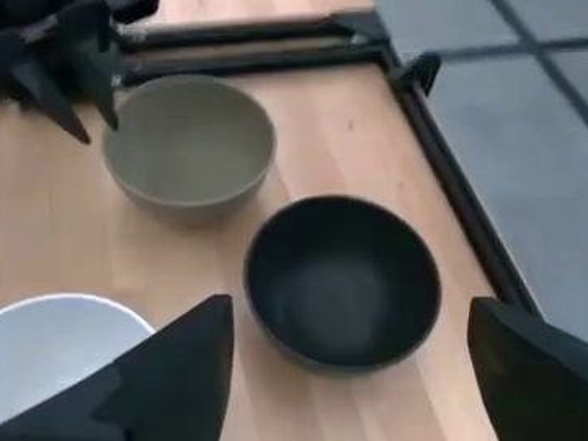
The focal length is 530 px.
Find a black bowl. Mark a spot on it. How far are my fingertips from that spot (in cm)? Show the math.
Where the fingertips would meet: pixel (342, 325), depth ≈ 10.9 cm
Black bowl: pixel (343, 280), depth ≈ 46.5 cm
Ahead = object depth - fingertip depth = 46.5 - 10.9 = 35.6 cm
Right of the fingertips ≈ 3.5 cm
Down from the fingertips ≈ 2.0 cm
Total distance = √(ahead² + right² + down²) = √(35.6² + 3.5² + 2.0²) = 35.8 cm
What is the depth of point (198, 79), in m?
0.485
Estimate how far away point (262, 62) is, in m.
0.604
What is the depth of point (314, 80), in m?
0.620
